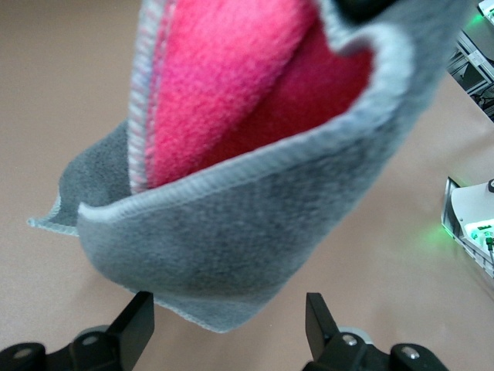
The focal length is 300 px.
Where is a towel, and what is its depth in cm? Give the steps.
Location: (255, 209)
Endpoints: (133, 61), (372, 182)
Span in the image = √((372 - 133)² + (182 - 61)²) = 268 px
Physical span ≈ 7.3 cm
Depth = focal length × physical span / span in the image = 300 × 7.3 / 268 = 8.2 cm
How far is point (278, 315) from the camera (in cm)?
41.7
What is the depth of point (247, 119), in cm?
9.7
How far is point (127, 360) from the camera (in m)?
0.124
